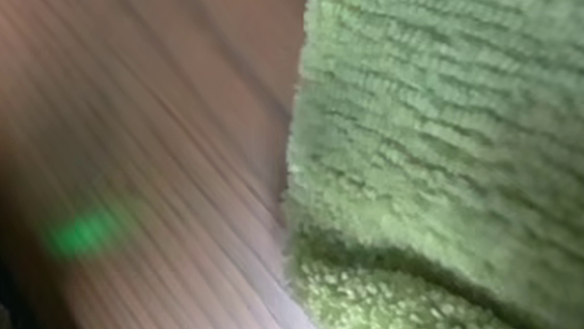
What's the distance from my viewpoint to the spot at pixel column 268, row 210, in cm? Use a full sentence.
From where the picture was taken, the spot at pixel column 268, row 210 is about 11.5 centimeters away.
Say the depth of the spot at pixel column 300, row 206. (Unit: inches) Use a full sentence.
The depth of the spot at pixel column 300, row 206 is 4.2 inches.
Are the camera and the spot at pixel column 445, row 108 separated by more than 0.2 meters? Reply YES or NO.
NO.
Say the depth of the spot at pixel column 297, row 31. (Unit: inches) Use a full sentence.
The z-distance from the camera to the spot at pixel column 297, row 31 is 4.1 inches.
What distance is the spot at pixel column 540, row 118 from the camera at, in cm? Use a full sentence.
The spot at pixel column 540, row 118 lies at roughly 8.1 centimeters from the camera.
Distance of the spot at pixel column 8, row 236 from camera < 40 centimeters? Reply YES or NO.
YES.
